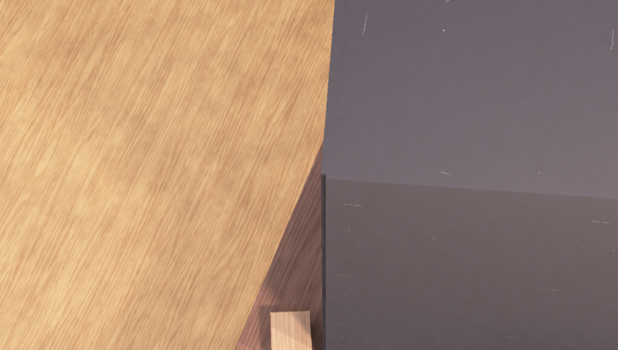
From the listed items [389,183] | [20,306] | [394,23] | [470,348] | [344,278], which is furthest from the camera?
[20,306]

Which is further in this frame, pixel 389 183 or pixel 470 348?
pixel 470 348

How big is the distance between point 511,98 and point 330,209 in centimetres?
15.3

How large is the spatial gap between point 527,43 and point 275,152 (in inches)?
54.48

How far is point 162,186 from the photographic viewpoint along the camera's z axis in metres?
2.078

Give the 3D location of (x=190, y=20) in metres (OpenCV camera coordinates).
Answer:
(-0.257, -0.336, 2.224)

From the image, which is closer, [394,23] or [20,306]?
[394,23]

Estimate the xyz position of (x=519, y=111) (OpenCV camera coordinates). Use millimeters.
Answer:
(148, -45, 718)

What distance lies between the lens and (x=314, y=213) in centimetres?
134.4

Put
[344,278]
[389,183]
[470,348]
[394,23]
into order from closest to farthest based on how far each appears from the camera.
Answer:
1. [389,183]
2. [394,23]
3. [344,278]
4. [470,348]

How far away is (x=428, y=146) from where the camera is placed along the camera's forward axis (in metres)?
0.709

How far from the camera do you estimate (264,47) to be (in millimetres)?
2196

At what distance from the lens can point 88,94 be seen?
7.083 ft

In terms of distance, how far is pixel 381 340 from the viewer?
1128 millimetres

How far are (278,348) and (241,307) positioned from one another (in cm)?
76.0

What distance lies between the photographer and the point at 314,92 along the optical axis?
2.153 m

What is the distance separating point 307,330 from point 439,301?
308 millimetres

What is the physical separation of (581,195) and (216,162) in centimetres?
145.2

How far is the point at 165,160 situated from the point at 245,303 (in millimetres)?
348

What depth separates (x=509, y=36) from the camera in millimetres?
740

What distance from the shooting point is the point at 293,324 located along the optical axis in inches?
48.76

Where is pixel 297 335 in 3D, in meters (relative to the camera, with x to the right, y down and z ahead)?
(-0.014, 0.192, 1.234)
